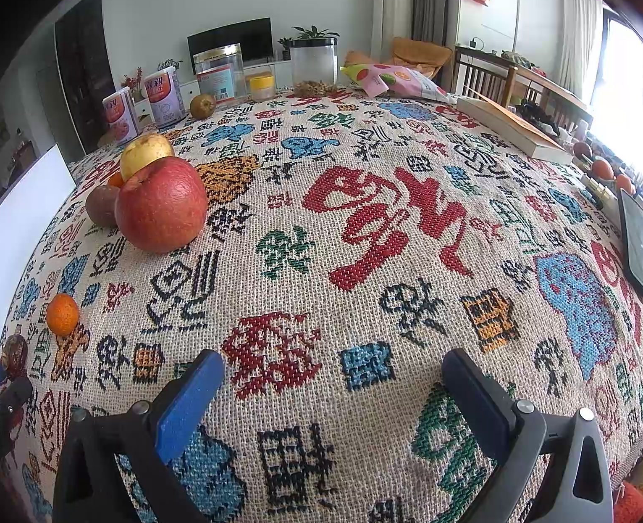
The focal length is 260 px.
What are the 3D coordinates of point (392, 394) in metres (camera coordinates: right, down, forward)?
(0.030, 0.057, 0.097)

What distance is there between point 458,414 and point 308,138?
10.82 inches

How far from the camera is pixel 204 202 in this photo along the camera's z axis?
155 millimetres

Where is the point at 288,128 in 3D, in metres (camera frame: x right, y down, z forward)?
(-0.041, -0.165, 0.289)

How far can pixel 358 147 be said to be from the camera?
0.795ft

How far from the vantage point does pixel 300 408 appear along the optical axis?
0.095 m

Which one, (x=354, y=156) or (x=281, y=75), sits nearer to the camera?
(x=354, y=156)

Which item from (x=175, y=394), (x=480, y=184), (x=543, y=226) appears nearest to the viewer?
(x=175, y=394)

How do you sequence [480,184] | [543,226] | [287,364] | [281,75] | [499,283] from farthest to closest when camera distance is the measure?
[281,75]
[480,184]
[543,226]
[499,283]
[287,364]

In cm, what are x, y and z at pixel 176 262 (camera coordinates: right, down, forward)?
(-9.6, -0.1, 15.3)

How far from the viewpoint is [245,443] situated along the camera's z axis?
0.278ft

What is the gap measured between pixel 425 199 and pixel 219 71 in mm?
417

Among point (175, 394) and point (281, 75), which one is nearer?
point (175, 394)

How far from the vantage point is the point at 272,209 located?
0.595ft

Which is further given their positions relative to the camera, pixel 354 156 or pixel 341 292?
pixel 354 156

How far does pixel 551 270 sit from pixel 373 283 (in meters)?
0.140

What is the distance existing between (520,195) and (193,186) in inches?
10.97

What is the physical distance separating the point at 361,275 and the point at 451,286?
5.1 centimetres

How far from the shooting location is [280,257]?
150 mm

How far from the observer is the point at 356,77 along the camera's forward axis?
38.9 cm

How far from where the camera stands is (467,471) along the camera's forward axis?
69mm

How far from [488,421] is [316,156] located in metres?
0.237

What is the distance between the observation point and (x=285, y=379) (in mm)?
104
